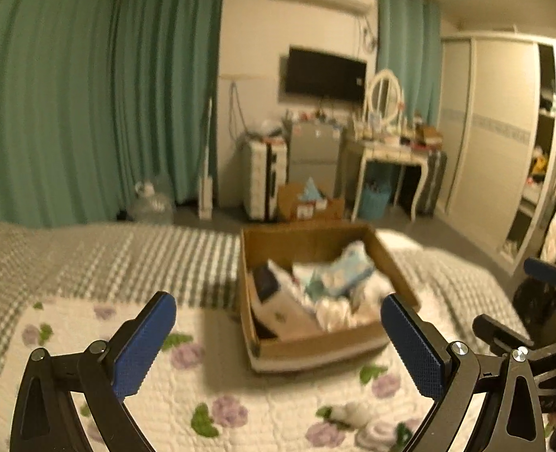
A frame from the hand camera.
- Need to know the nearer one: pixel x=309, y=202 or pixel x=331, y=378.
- Pixel x=331, y=378.
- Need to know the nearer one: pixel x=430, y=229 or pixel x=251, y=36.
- Pixel x=251, y=36.
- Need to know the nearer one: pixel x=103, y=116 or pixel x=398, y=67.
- Pixel x=103, y=116.
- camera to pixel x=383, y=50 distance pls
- Maybe 1.76 metres.
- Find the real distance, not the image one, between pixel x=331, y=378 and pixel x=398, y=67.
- I get 2.58 metres.
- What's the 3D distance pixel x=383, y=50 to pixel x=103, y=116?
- approx 2.52 metres
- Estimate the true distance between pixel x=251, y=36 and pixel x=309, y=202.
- About 1.47 metres apart.
